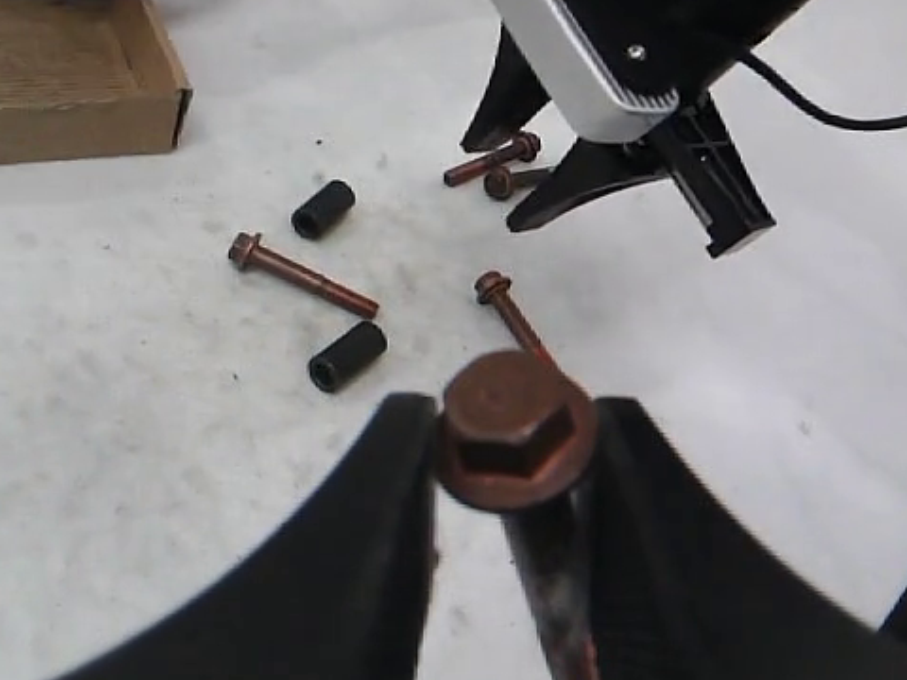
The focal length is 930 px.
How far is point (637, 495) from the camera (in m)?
0.090
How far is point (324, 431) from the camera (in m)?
0.382
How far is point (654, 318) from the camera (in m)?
0.507
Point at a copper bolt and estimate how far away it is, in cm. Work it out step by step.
Pixel: (246, 252)
Edge pixels: (233, 245), (377, 303)
Size in the image = sqrt((377 - 233)^2 + (303 - 245)^2) = 155 px
True size: about 7.0 cm
Depth = focal length * true size / size in the image = 930 * 7.0 / 155 = 42.0 cm
